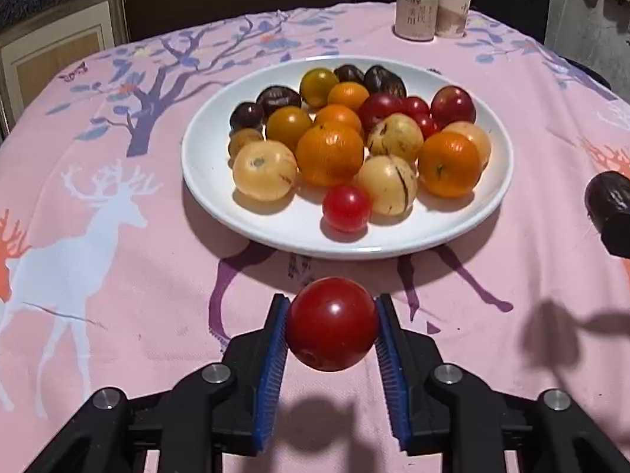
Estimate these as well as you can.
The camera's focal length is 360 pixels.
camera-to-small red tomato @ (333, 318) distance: 0.101 m
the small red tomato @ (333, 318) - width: 0.027 m
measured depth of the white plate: 0.234 m
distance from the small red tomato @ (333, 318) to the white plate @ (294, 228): 0.137 m
